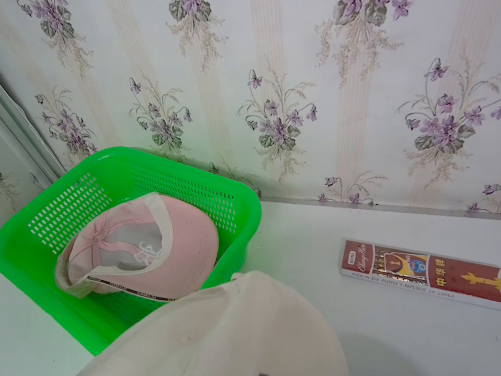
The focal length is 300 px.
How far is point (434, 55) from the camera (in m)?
0.360
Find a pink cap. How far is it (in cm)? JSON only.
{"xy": [182, 241], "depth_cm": 48.0}
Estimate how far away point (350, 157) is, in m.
0.479
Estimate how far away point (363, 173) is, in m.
0.491
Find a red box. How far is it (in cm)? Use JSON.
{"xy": [424, 273], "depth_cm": 38.9}
